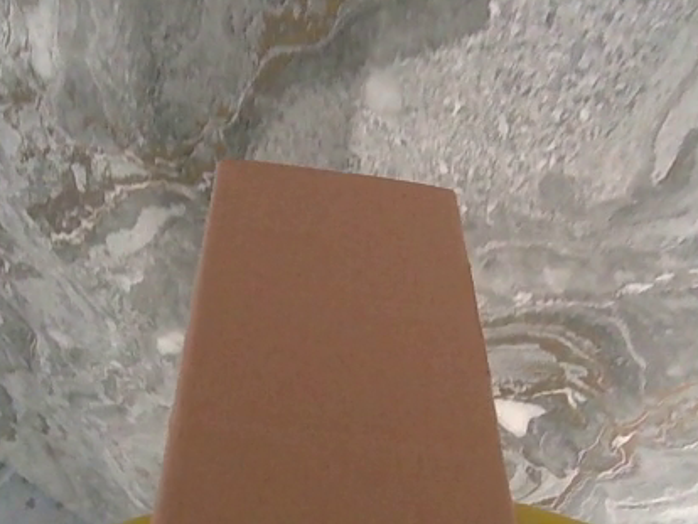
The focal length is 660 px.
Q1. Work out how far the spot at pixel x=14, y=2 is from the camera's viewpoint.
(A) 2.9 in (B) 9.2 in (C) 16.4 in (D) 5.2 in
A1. B

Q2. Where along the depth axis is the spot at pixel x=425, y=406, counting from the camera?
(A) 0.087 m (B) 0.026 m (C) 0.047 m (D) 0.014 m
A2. A

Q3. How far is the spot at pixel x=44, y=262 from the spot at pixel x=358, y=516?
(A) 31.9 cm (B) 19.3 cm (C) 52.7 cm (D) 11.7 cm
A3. A

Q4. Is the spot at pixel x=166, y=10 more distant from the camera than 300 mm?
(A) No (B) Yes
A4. A

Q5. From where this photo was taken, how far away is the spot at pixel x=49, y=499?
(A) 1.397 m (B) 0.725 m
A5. B

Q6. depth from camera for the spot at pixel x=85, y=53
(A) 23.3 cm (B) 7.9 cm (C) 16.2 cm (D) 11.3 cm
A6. A

